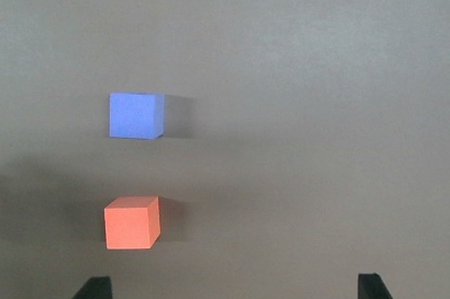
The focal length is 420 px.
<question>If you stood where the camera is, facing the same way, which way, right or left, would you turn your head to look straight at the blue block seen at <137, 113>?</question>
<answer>Left.</answer>
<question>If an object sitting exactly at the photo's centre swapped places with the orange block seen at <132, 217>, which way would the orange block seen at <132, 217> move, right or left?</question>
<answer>Right.</answer>
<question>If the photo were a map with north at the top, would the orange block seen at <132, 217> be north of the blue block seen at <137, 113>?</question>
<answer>No.</answer>
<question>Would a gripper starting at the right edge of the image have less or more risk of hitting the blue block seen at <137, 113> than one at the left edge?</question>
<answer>Less.</answer>
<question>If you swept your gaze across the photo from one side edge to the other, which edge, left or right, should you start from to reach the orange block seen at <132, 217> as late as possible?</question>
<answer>Right.</answer>
